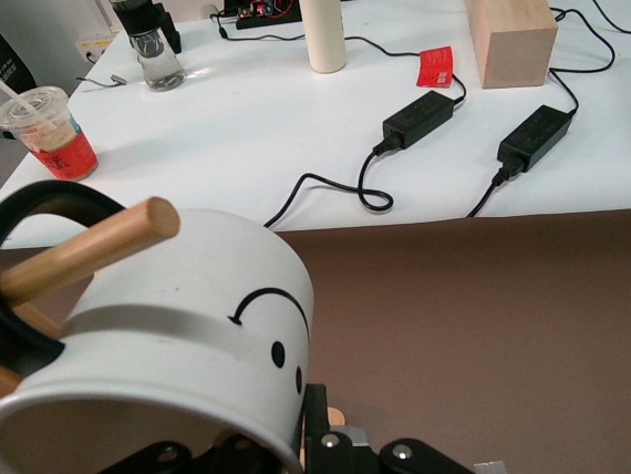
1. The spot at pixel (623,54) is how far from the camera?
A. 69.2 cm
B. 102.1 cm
A
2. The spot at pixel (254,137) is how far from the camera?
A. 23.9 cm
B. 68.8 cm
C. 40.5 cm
B
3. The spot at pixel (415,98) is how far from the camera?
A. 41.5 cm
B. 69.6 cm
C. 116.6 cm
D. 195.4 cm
B
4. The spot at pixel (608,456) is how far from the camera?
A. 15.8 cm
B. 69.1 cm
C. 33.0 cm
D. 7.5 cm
C
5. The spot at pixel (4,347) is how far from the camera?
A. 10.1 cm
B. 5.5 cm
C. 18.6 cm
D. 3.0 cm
A
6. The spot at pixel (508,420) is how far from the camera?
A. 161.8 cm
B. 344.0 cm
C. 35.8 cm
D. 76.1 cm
C
